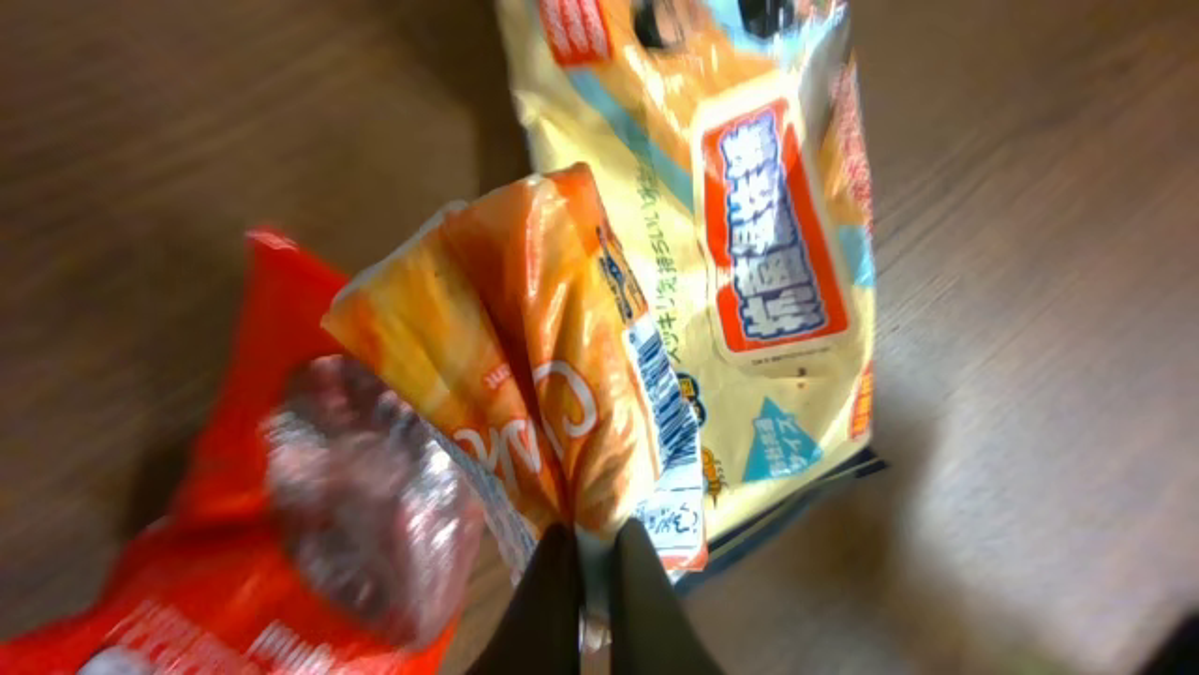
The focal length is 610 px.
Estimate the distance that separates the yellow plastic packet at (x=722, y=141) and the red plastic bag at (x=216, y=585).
~20 centimeters.
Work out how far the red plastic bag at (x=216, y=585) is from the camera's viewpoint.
~17 centimeters.
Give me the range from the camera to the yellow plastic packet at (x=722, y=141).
~20 centimeters.
